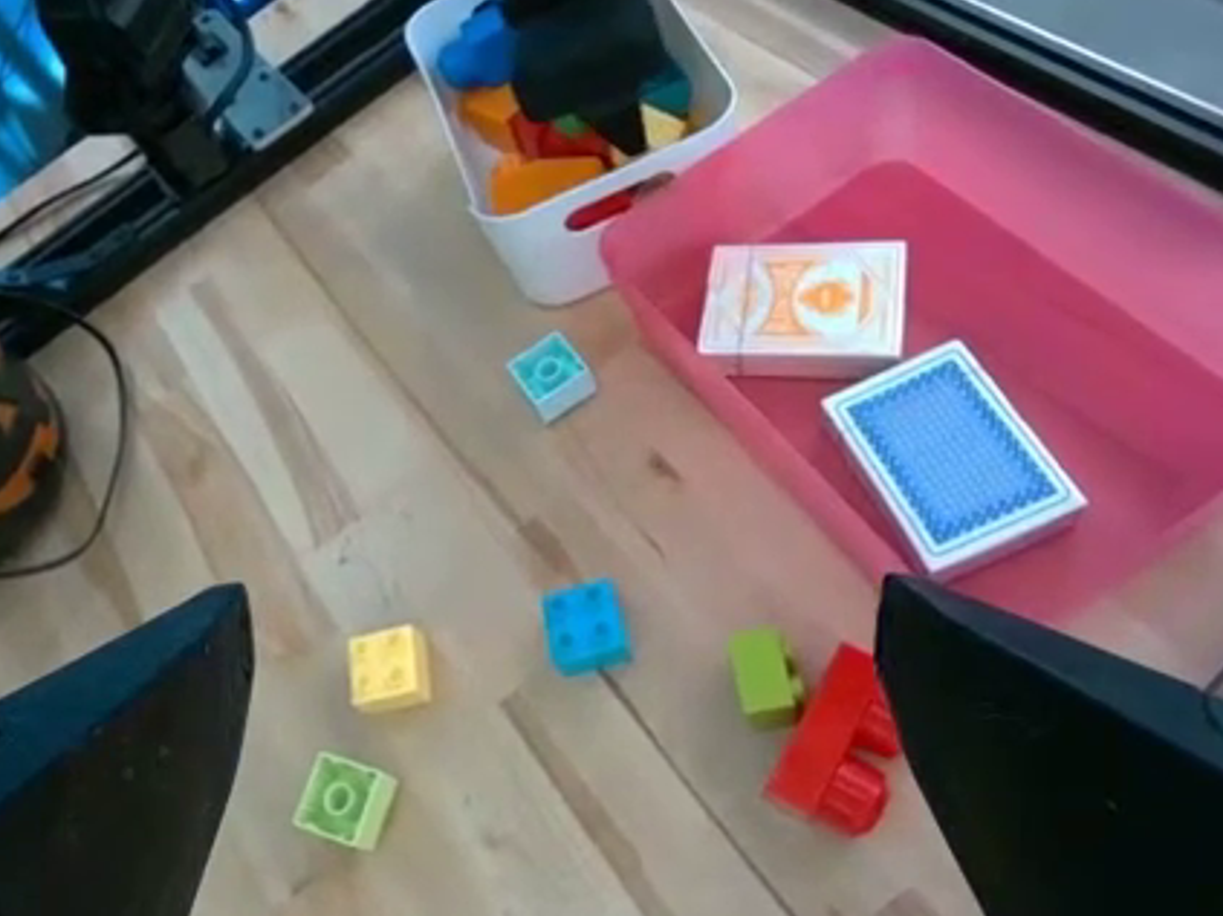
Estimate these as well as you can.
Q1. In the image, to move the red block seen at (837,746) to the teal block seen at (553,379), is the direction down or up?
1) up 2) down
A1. 1)

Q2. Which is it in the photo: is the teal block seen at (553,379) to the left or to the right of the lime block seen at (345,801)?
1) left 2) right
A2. 2)

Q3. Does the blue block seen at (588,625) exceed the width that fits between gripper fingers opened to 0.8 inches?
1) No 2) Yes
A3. 2)

